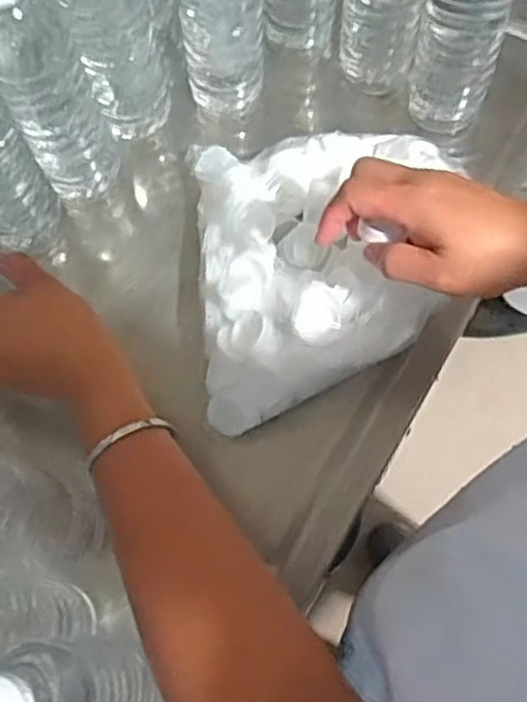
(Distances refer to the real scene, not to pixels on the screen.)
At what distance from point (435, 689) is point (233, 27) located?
0.459 meters

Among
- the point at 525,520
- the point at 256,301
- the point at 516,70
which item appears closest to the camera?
the point at 525,520

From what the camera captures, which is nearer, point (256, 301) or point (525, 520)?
point (525, 520)

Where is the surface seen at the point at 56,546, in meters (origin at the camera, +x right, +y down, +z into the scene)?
(-0.148, 0.140, 0.509)

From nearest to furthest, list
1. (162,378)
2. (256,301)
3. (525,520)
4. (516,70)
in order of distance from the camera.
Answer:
(525,520) < (256,301) < (162,378) < (516,70)

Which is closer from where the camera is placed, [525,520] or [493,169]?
[525,520]

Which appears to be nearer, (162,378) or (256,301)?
(256,301)

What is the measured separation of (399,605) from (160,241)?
1.222ft

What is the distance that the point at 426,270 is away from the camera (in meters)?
0.402

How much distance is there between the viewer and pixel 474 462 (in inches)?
59.71

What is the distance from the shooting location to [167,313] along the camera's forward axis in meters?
0.585

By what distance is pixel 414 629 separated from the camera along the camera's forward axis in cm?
30.0

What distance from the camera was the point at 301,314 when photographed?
0.470 metres

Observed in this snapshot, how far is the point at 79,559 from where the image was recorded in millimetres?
511

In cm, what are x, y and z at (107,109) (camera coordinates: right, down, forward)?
(-12.2, -18.8, 56.1)

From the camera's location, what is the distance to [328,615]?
1284 millimetres

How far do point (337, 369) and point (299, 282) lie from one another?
66mm

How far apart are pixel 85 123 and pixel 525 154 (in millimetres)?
356

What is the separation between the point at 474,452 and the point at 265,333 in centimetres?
115.8

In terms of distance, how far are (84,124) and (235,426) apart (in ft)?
0.838

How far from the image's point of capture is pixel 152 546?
0.341m

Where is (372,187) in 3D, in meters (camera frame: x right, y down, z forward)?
(0.062, -0.093, 0.412)

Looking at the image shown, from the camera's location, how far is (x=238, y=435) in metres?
0.516
